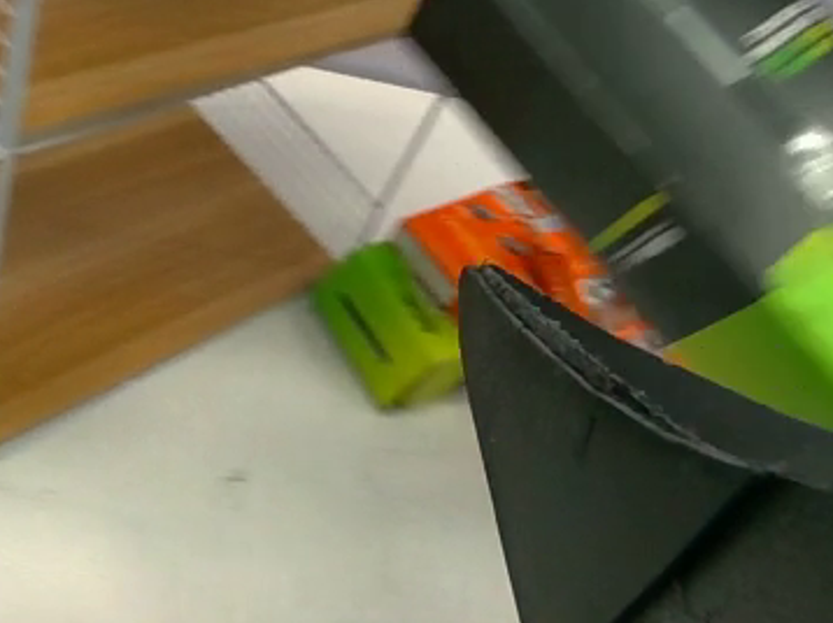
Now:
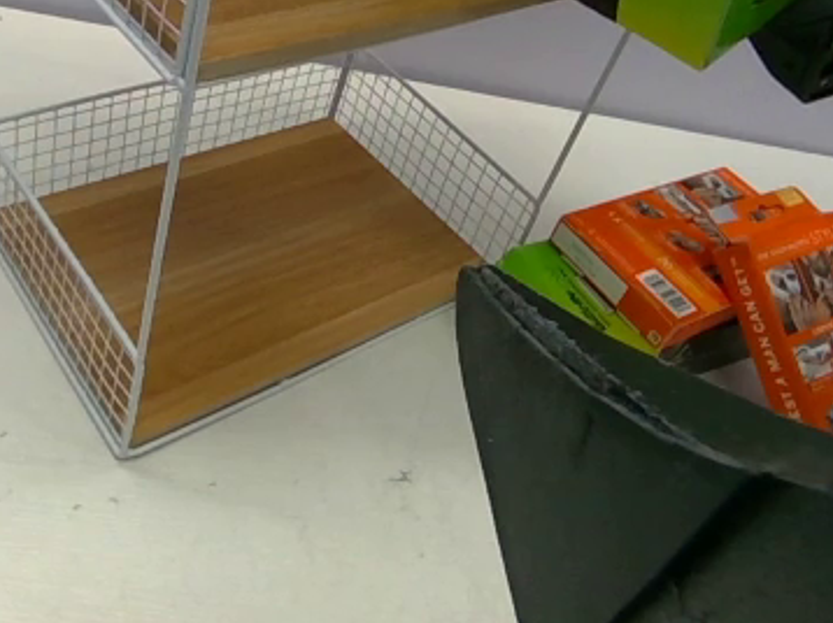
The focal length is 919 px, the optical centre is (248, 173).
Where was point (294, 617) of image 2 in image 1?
[122, 621]
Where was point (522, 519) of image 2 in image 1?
on the gripper
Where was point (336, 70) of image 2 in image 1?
hidden
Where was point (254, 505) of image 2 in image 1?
[89, 512]
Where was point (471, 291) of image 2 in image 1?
on the gripper
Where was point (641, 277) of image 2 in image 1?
hidden
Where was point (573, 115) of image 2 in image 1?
[428, 99]
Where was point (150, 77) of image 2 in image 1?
hidden
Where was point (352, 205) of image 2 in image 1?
[204, 198]
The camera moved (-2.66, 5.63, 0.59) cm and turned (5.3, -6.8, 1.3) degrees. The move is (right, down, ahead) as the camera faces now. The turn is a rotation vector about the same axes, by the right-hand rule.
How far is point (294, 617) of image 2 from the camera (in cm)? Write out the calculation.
In image 1: (122, 621)
Lens distortion: small
Without the rotation = (122, 621) rotated by (-5.3, 6.8, -1.3) degrees = (240, 729)
Shift in y = 729 − 617 = 112 px
Pixels from centre = 729 − 173 = 556 px
Depth = (focal length × move down − pixels from centre × move ahead) ÷ shift = (919 × 5.63 − 556 × 0.59) ÷ 112 = (5173.97 − 328.04) ÷ 112 = 4845.93 ÷ 112 = 43.3 cm
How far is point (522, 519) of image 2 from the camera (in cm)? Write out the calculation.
In image 1: it moves with the camera, so can't triangulate
Depth ≈ 11.5 cm
